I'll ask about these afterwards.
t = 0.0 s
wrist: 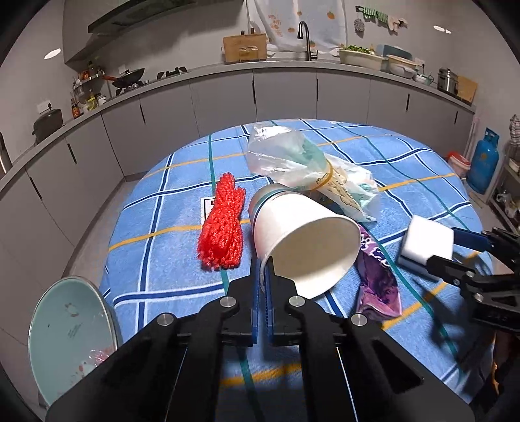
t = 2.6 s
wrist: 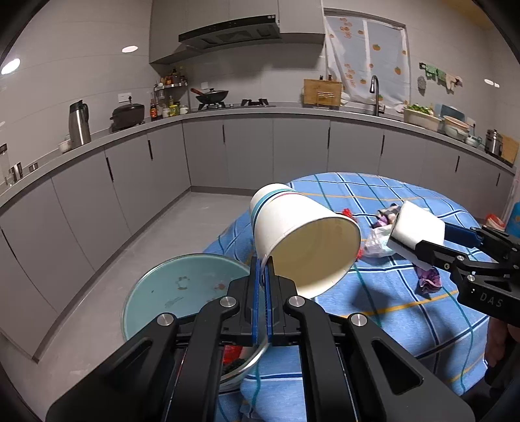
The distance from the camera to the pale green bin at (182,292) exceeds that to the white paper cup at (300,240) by 0.19 meters.
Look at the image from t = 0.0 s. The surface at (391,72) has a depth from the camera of 1.08 meters.
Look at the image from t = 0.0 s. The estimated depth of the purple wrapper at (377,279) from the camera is 0.13 meters.
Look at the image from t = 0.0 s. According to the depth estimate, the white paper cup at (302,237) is 0.15 meters from the camera.
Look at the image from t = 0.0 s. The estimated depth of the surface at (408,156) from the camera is 0.31 meters.
